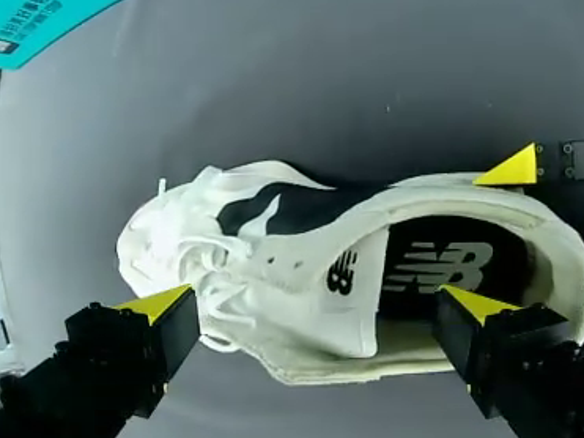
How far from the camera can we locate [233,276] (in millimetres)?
152

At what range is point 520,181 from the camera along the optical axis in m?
0.137

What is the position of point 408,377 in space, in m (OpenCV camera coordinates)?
(0.080, 0.118, 0.212)

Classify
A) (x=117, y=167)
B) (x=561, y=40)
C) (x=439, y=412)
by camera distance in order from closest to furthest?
(x=561, y=40)
(x=439, y=412)
(x=117, y=167)

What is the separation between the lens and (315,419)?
0.807 feet

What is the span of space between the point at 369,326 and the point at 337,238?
0.038 m

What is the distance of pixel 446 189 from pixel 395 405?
0.608ft

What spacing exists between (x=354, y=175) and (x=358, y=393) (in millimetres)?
164

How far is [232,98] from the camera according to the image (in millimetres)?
232

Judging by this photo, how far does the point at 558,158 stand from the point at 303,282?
0.135m

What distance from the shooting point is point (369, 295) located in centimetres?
12.6

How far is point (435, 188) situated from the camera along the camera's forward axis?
12.2 centimetres

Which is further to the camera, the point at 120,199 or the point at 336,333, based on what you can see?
the point at 120,199

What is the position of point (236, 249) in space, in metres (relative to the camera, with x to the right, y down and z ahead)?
(-0.026, 0.015, 0.156)

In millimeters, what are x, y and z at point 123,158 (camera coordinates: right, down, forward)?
(-161, -52, 283)

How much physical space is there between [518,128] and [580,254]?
9.8 centimetres

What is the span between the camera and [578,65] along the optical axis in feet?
0.452

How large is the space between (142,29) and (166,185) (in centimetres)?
15.6

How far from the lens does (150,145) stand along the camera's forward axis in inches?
10.54

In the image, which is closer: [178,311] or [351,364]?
[178,311]

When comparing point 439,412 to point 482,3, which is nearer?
point 482,3

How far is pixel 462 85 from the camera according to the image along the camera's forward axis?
0.566 feet

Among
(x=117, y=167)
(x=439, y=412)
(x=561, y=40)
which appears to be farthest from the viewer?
(x=117, y=167)
